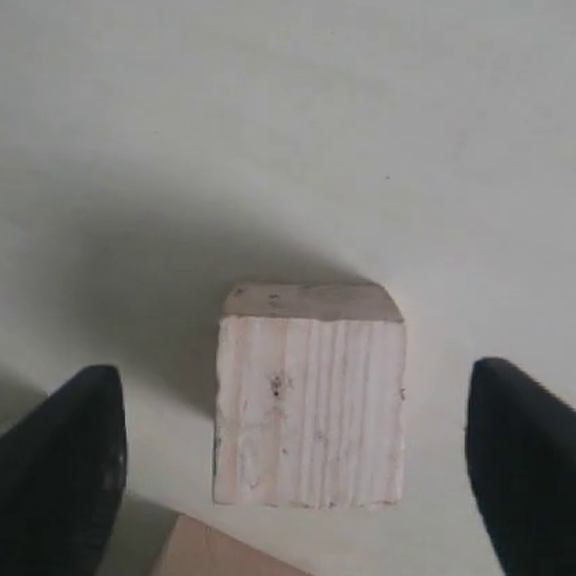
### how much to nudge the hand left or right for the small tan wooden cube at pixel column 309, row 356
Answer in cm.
0.4 cm right

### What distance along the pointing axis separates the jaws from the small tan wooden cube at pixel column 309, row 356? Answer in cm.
4.5 cm

